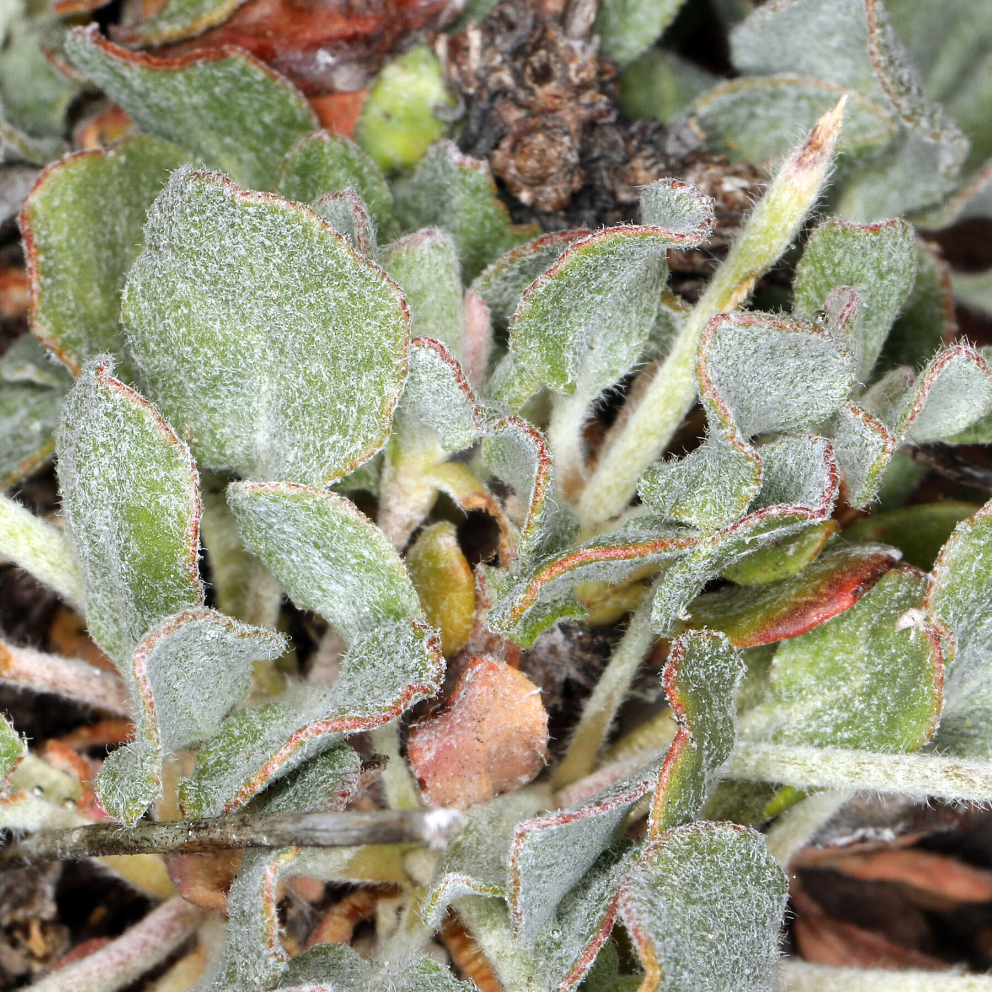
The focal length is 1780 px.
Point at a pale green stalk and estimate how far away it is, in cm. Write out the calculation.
Location: (714, 299)
Endpoints: (589, 523), (846, 100)
Apparent size = √((846 - 589)² + (523 - 100)²) = 495 px
True size ≈ 2.2 cm
Depth = focal length · true size / apparent size = 1780 · 2.2 / 495 = 7.9 cm
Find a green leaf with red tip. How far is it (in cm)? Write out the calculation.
Location: (264, 332)
Endpoints: (160, 194), (364, 461)
Apparent size = √((364 - 160)² + (461 - 194)²) = 336 px
True size ≈ 1.4 cm
Depth = focal length · true size / apparent size = 1780 · 1.4 / 336 = 7.4 cm
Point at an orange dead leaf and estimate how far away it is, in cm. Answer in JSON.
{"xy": [481, 738], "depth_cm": 7.6}
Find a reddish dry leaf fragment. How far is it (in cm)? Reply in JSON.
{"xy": [926, 873], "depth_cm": 9.4}
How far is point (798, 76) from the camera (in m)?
0.09
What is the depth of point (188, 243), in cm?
7.4
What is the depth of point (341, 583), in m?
0.07
